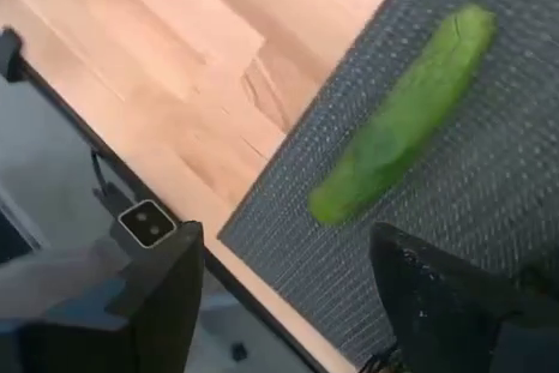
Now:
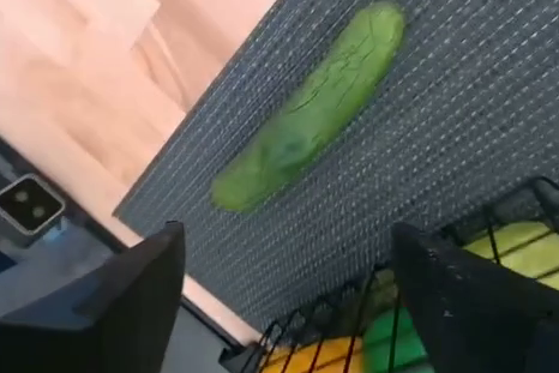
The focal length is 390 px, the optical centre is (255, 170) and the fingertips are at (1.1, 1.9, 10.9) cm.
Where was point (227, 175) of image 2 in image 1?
[322, 188]
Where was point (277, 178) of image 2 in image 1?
[372, 187]
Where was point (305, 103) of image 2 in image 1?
[394, 103]
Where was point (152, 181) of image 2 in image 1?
[254, 202]
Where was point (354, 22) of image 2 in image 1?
[441, 26]
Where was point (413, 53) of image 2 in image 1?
[509, 52]
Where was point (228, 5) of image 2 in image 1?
[324, 36]
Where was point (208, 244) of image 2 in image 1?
[306, 265]
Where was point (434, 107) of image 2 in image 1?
[539, 106]
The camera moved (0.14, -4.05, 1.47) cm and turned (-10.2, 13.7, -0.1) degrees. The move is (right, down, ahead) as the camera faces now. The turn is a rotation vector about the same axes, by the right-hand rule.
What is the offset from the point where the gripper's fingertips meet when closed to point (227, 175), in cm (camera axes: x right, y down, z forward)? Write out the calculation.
In image 1: (322, 188)
Lens distortion: small
With the camera's turn undone = (322, 188) rotated by (10.2, -13.7, 0.1) degrees = (228, 118)
Shift in y = 118 - 175 = -57 px
Pixels from centre = 118 - 170 = -52 px
Depth = (focal length × move down - pixels from centre × move ahead) / shift = (390 × (-4.05) - (-52) × 1.47) / (-57) = (-1579.5 - (-76.44)) / (-57) = -1503.06 / (-57) = 26.4 cm
Right of the camera = (x - centre x) × depth / focal length = (227 - 255) × 26.4 / 390 = -1.9 cm
Down from the camera = (y - centre y) × depth / focal length = (175 - 170) × 26.4 / 390 = 0.3 cm
Offset = (right, down, depth) - fingertips = (-1.9, 0.3, 26.4) - (1.1, 1.9, 10.9) = (-3.0, -1.6, 15.5) cm
Between the fingers? no
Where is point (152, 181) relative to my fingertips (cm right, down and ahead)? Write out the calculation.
In image 1: (254, 202)
Lens distortion: small
With the camera's turn undone = (254, 202) rotated by (10.2, -13.7, 0.1) degrees = (159, 132)
Shift in y = 132 - 181 = -49 px
Pixels from centre = 132 - 170 = -38 px
Depth = (focal length × move down - pixels from centre × move ahead) / shift = (390 × (-4.05) - (-38) × 1.47) / (-49) = (-1579.5 - (-55.86)) / (-49) = -1523.64 / (-49) = 31.1 cm
Right of the camera = (x - centre x) × depth / focal length = (152 - 255) × 31.1 / 390 = -8.2 cm
Down from the camera = (y - centre y) × depth / focal length = (181 - 170) × 31.1 / 390 = 0.9 cm
Offset = (right, down, depth) - fingertips = (-8.2, 0.9, 31.1) - (1.1, 1.9, 10.9) = (-9.3, -1.0, 20.2) cm
Between the fingers? no
